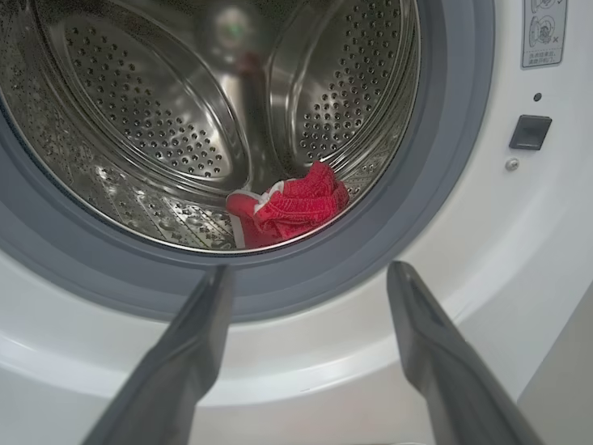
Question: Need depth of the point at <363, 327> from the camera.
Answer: 33.2 centimetres.

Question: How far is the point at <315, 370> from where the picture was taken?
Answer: 34.8 centimetres.

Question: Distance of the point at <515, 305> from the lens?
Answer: 30.8 centimetres.

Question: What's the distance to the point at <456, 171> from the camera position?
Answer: 25.4 centimetres.

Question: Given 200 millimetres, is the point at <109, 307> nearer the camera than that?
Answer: No.

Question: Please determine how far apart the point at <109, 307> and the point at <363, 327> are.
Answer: 20.0 centimetres.

